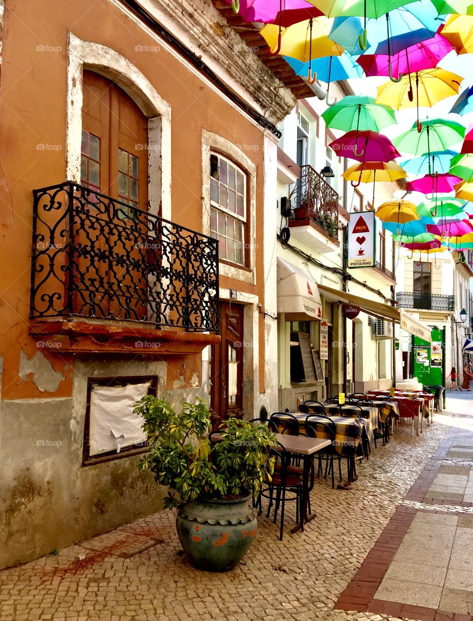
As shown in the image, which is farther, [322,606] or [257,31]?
[257,31]

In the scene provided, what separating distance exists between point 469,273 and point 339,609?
1802 inches

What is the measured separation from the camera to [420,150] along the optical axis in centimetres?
1110

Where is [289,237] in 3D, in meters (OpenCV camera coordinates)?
(1.14, -1.54, 11.30)

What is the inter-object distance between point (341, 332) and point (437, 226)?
14.0 feet

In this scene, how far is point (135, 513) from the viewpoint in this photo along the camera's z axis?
18.9ft

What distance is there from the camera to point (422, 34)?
6664mm

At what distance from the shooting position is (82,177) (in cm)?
552

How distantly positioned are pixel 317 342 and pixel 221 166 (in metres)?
6.24

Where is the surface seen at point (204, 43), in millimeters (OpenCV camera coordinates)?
(-449, -3711, 7379)

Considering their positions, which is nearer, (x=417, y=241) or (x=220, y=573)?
(x=220, y=573)

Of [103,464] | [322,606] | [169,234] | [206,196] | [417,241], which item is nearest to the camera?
[322,606]

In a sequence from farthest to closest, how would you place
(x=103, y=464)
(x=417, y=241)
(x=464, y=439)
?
1. (x=417, y=241)
2. (x=464, y=439)
3. (x=103, y=464)

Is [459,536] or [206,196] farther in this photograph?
[206,196]

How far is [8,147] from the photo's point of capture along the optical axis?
4.52 m

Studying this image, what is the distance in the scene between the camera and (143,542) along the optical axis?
198 inches

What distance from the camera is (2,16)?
14.6 feet

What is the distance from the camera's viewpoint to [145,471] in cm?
590

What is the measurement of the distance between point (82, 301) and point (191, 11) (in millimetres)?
4245

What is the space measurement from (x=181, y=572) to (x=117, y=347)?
81.9 inches

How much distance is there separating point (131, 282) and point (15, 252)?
1446 mm

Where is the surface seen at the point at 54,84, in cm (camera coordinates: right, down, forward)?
(-170, -211, 496)

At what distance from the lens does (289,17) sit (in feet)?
21.2
